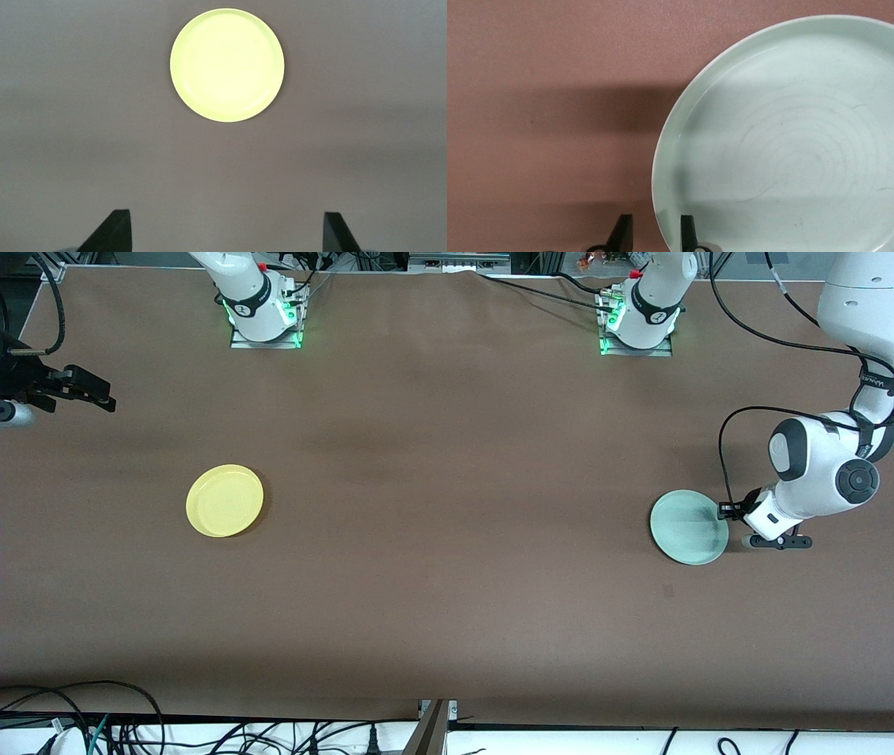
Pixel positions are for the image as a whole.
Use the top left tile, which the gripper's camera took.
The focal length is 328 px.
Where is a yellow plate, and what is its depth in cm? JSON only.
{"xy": [226, 65], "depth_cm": 54.5}
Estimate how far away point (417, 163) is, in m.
0.590
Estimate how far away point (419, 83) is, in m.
0.556
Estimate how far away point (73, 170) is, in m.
0.593
